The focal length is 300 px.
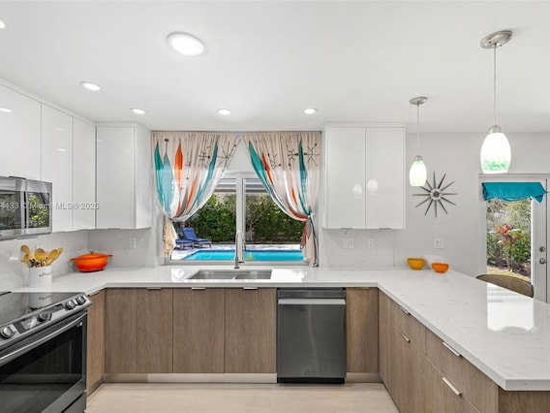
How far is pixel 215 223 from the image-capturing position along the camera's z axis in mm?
3454

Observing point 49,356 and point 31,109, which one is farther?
point 31,109

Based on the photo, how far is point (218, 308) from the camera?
2570 millimetres

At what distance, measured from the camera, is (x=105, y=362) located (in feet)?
8.45

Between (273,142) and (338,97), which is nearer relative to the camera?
(338,97)

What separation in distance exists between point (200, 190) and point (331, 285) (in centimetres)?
170

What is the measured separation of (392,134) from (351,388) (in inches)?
90.7

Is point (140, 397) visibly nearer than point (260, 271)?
Yes

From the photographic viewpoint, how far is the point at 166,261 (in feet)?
11.1

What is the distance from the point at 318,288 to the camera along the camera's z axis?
256 cm

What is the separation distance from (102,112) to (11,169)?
88 centimetres

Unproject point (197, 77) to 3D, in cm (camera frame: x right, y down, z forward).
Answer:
(-49, -82, 193)

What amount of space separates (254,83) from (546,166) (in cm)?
329

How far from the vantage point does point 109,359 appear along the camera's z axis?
2.58 metres

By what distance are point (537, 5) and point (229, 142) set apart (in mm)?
2600

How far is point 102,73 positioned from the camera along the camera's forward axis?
1.91 meters

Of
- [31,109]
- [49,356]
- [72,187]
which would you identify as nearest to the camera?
[49,356]

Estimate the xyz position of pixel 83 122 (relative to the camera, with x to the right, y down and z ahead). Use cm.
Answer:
(-174, -76, 281)

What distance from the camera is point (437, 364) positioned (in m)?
1.53

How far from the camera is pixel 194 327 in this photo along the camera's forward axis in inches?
101

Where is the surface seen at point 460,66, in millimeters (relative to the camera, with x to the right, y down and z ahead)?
(1091, -822, 1738)

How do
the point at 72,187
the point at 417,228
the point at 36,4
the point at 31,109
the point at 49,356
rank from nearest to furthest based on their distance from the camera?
the point at 36,4 → the point at 49,356 → the point at 31,109 → the point at 72,187 → the point at 417,228

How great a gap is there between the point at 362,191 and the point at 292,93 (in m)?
1.22
